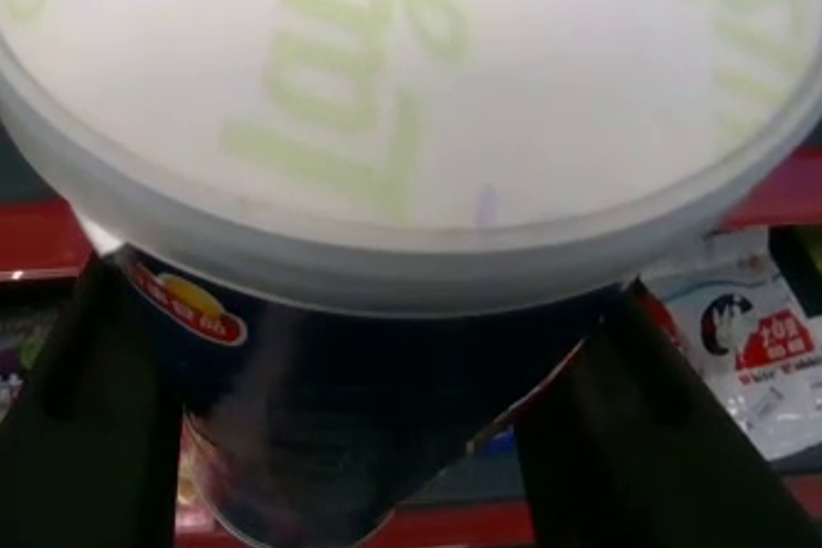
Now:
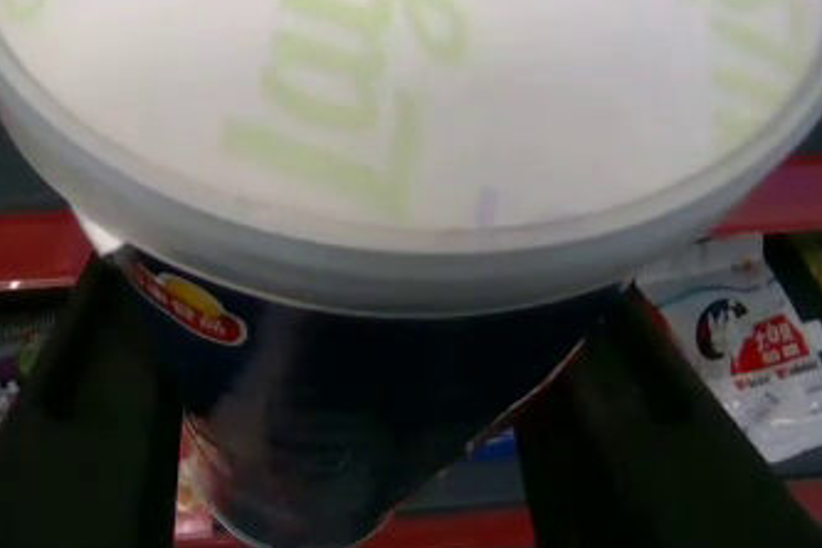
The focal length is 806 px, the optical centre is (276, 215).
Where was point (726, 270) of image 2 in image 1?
[732, 264]
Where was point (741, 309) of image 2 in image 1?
[746, 305]
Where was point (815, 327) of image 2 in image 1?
[821, 322]
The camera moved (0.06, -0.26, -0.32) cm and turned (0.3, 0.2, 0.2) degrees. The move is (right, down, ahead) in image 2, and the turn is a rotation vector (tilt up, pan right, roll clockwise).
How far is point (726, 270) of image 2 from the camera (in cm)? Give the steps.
Same point in image 1: (732, 264)
Lens distortion: small
With the camera's turn undone = (732, 264) rotated by (-0.3, -0.2, -0.2) degrees = (729, 267)
Disparity in x = 729 - 726 = 3 px, too small to triangulate
Depth ≈ 80.6 cm
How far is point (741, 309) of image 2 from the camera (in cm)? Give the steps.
Same point in image 1: (746, 305)
Lens distortion: small
With the camera's turn undone = (746, 305) rotated by (-0.3, -0.2, -0.2) degrees = (743, 307)
Disparity in x = 743 - 741 = 2 px, too small to triangulate
Depth ≈ 77.9 cm
